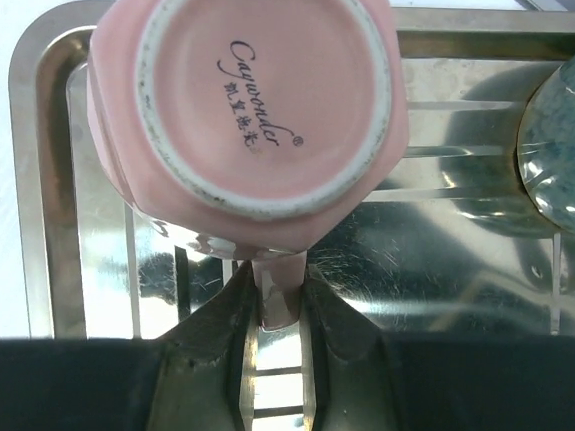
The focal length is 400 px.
Operator: What's the range from the camera to the spot at (289,390)?
Robot: The spot at (289,390) sits about 195 mm away.
Operator: Which has the lower depth value, the spot at (29,78) or the spot at (168,400)?
Robot: It looks like the spot at (168,400) is nearer.
Operator: What's the depth of the spot at (369,57) in this frame?
Robot: 93 mm from the camera.
